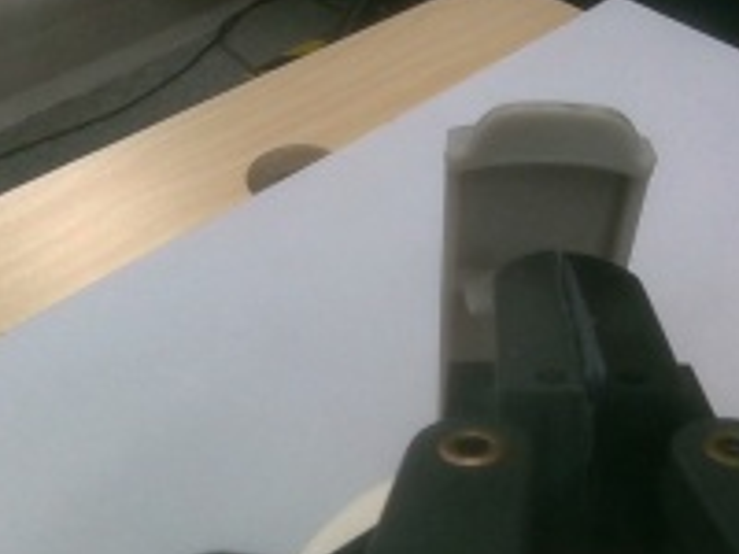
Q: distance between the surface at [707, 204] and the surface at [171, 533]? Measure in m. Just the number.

0.271

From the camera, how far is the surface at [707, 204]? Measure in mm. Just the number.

366

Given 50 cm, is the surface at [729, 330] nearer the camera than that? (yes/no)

Yes.

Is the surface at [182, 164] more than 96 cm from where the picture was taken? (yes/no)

No.

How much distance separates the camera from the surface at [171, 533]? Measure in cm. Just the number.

26.6

